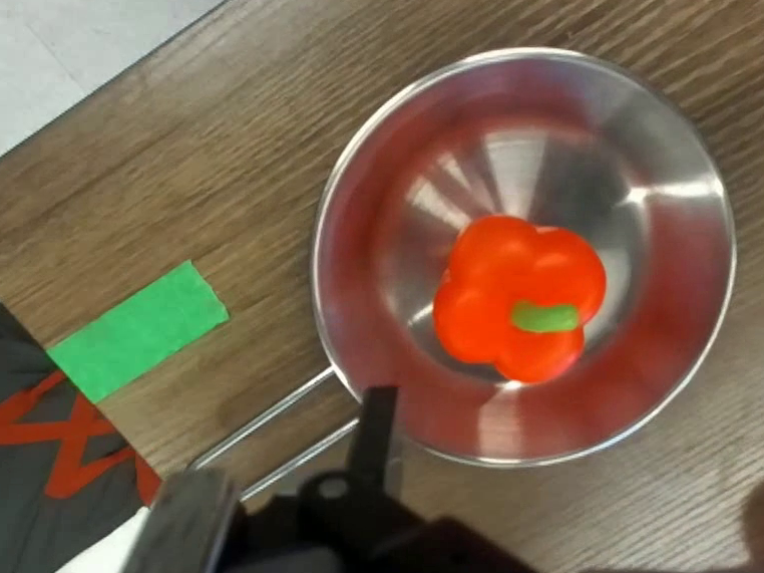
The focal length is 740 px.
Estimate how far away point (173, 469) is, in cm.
27.9
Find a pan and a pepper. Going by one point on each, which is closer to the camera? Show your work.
Pan: pixel (669, 280), depth ~ 26.4 cm
Pepper: pixel (488, 286), depth ~ 23.0 cm
Compare the depths: 23.0 < 26.4
Closer: pepper
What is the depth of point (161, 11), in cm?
86.6
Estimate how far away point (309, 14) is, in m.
0.23
